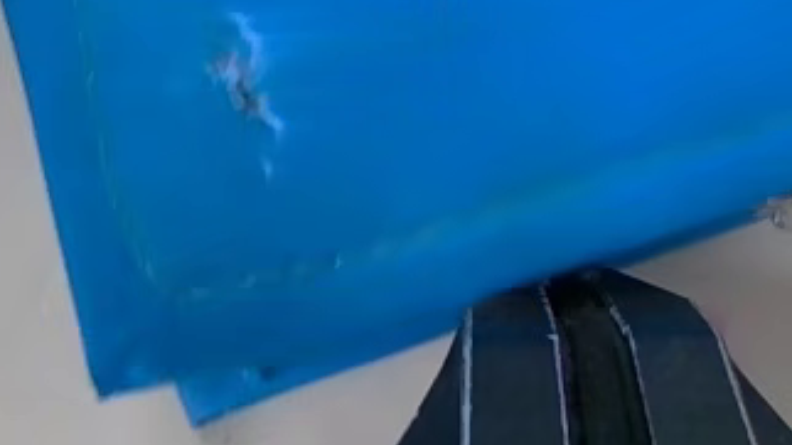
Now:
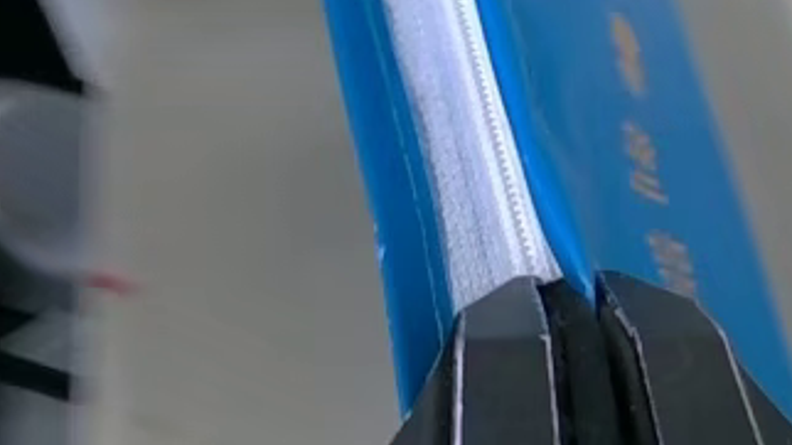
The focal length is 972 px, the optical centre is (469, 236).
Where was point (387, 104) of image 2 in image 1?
moved
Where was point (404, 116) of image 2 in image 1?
moved
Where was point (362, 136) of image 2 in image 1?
moved
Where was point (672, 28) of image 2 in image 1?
out of view
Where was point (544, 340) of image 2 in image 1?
on the gripper
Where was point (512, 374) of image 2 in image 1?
on the gripper
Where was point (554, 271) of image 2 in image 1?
moved
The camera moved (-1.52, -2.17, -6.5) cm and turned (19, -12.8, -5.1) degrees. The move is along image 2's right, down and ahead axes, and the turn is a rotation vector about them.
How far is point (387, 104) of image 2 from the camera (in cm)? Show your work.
Same point in image 1: it moved, so can't triangulate
Depth by eye ≈ 10.8 cm
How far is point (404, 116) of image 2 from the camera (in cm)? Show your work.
Same point in image 1: it moved, so can't triangulate
Depth by eye ≈ 10.7 cm
